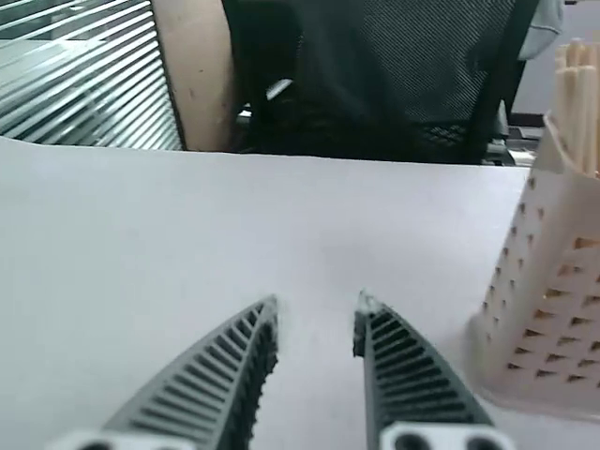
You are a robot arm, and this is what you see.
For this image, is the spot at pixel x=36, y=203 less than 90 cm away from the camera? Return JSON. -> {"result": true}
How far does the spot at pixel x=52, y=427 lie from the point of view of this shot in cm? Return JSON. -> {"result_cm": 23.4}
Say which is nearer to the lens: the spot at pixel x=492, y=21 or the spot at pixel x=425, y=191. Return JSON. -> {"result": "spot at pixel x=425, y=191"}
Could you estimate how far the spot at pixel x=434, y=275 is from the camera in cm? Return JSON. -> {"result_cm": 31.4}
